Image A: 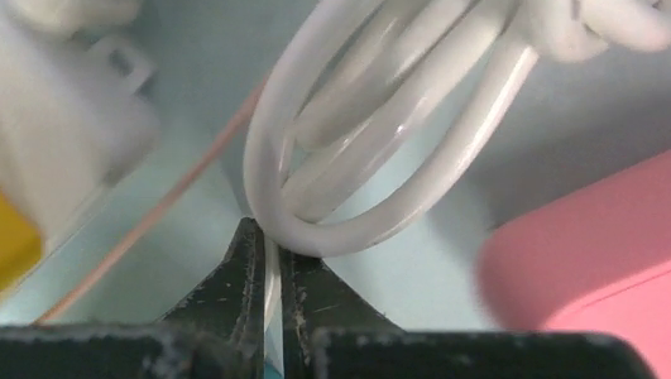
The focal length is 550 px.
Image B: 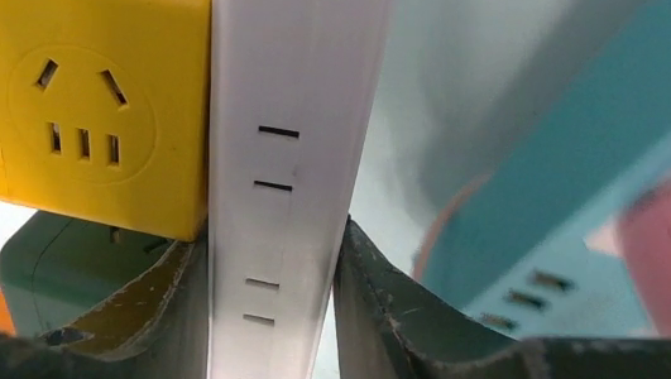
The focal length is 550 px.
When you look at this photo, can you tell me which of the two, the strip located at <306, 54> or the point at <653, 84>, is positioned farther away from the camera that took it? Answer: point at <653, 84>
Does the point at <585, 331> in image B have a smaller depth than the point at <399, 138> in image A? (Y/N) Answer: N
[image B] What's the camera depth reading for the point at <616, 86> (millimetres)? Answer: 122
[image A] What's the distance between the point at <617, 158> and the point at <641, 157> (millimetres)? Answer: 5
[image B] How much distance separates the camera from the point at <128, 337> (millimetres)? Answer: 70
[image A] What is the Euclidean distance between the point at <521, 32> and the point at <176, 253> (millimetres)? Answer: 114
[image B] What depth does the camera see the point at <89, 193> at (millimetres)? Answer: 112
